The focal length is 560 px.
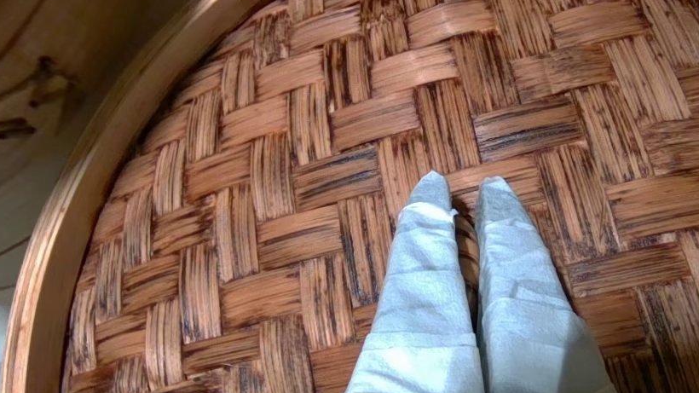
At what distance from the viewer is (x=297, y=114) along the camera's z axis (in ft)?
0.54

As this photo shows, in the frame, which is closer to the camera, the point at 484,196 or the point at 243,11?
the point at 484,196

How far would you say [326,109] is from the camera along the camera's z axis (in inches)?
6.40

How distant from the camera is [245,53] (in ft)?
0.60

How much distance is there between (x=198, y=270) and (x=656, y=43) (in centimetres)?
13.5

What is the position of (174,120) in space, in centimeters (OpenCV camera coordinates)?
(-5.4, -2.4, 18.2)

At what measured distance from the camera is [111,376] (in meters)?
0.15

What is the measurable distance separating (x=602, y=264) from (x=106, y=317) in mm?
133

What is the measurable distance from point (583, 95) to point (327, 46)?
0.254ft

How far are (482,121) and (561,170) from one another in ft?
0.08

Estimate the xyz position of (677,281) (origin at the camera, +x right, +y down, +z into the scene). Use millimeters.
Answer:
(71, 18, 112)

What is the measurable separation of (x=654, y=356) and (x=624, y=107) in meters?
0.06

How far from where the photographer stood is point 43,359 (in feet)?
0.51

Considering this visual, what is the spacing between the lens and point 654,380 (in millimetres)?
105

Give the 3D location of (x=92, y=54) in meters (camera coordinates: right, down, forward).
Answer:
(-0.089, -0.049, 0.206)

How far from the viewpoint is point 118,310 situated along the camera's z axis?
161 millimetres

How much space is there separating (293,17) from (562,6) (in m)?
0.08

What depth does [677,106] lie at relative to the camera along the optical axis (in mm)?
126

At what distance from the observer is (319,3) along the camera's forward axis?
180 millimetres

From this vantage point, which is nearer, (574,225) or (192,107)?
(574,225)
